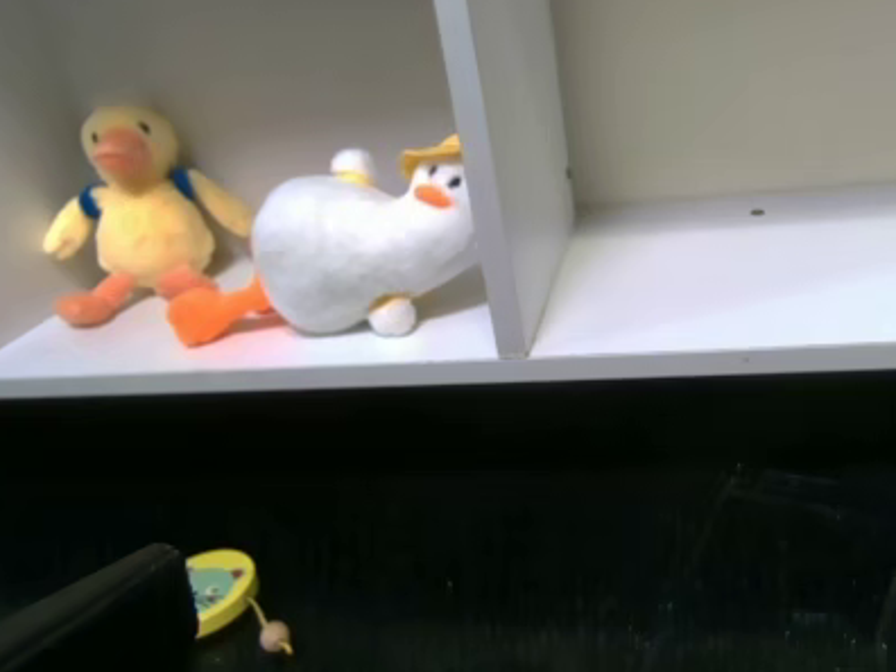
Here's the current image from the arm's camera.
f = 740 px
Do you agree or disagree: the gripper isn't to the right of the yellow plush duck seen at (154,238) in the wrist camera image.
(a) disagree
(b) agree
a
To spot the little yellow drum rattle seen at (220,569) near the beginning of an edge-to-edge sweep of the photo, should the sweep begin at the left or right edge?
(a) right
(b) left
b
